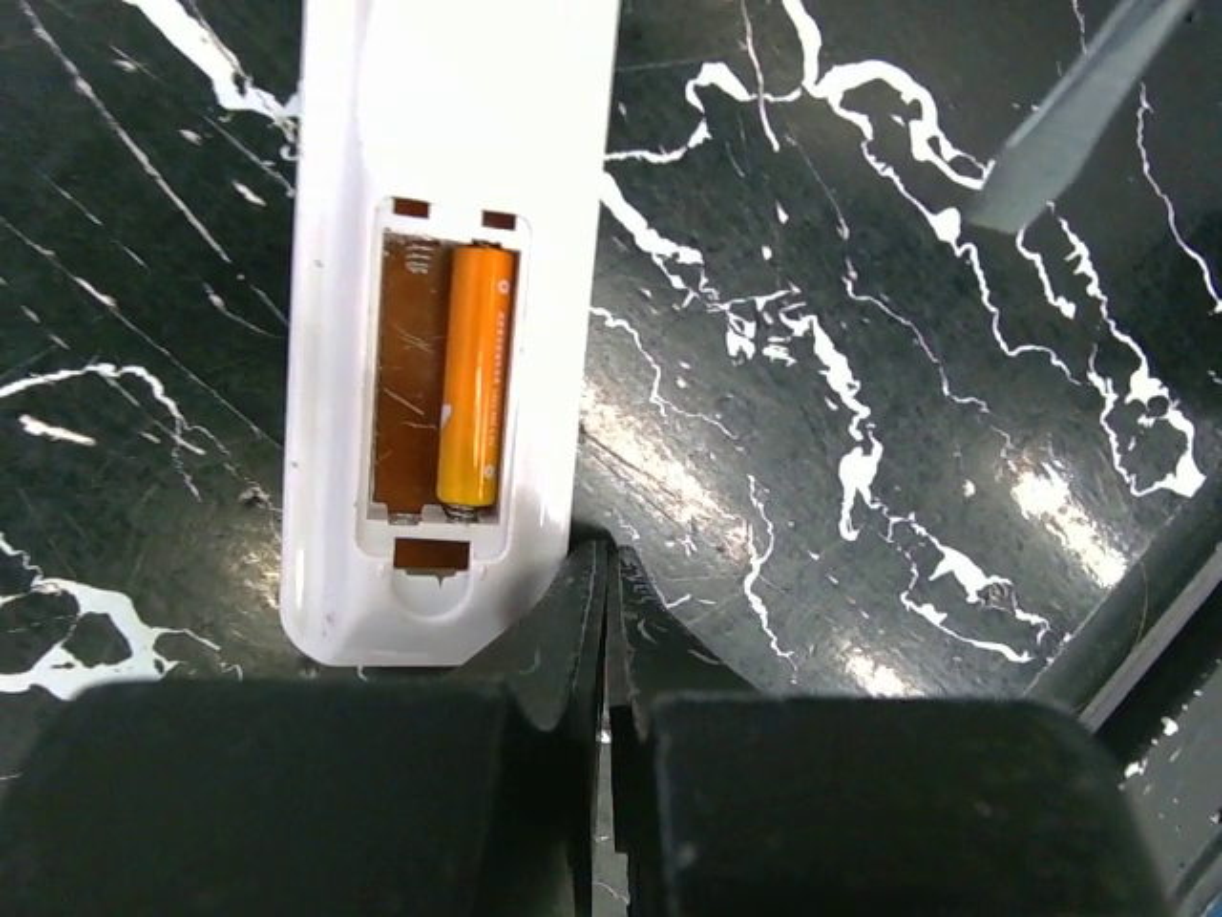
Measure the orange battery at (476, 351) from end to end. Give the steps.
Physical size ≈ 4.7 cm
Opposite edges: (464, 519), (485, 246)
Size in the image = sqrt((485 - 464)^2 + (519 - 246)^2) = 274 px
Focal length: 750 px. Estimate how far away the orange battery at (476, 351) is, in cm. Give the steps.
Distance from the camera = focal length * physical size / size in the image = 750 * 4.7 / 274 = 12.9 cm
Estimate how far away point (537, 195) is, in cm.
12.3
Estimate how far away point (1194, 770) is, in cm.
20.5
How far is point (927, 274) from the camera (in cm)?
16.2
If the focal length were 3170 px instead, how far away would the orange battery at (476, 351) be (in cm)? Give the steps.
Distance from the camera = focal length * physical size / size in the image = 3170 * 4.7 / 274 = 54.4 cm
